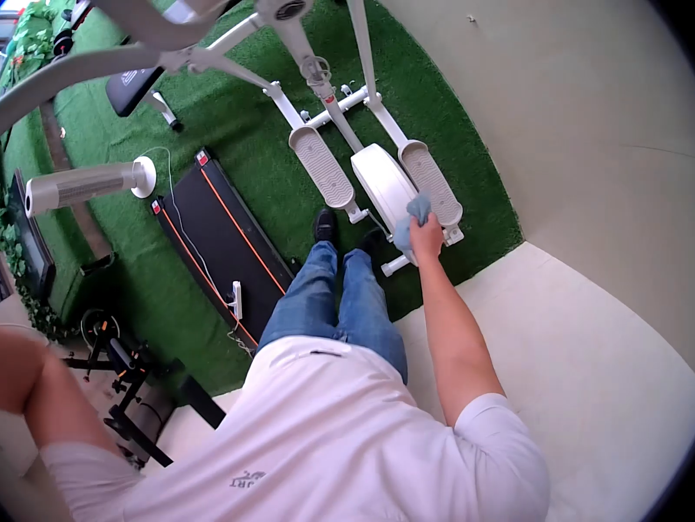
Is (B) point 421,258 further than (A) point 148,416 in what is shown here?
No

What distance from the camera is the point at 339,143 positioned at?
3.874 feet

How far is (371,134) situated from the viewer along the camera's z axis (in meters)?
1.160

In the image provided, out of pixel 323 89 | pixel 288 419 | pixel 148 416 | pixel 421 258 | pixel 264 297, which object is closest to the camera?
pixel 288 419

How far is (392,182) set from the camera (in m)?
0.773

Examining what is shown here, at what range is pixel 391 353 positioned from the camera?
2.042ft

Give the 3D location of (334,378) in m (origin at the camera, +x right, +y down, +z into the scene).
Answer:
(-0.015, 0.158, 0.338)

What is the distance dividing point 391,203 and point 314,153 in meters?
0.415

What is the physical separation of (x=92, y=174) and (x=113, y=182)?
356mm

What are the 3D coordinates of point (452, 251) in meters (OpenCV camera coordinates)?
(0.579, -0.047, 1.390)

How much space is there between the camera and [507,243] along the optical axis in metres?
1.337

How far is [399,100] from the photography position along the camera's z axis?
3.598 feet

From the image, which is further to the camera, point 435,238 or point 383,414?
point 435,238

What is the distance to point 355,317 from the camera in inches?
29.01

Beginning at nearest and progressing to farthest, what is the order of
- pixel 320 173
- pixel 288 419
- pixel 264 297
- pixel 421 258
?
pixel 288 419
pixel 421 258
pixel 320 173
pixel 264 297

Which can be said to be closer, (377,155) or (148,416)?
(377,155)

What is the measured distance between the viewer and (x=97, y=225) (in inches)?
51.12

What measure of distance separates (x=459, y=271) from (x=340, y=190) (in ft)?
2.662

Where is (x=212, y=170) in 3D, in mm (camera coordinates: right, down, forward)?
(-676, -458, 1174)

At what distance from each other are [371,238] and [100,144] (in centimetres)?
199.0

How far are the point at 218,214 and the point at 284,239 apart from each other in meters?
0.371

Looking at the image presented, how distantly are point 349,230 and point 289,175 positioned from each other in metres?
0.408

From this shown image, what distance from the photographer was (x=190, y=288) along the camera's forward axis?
1.455m
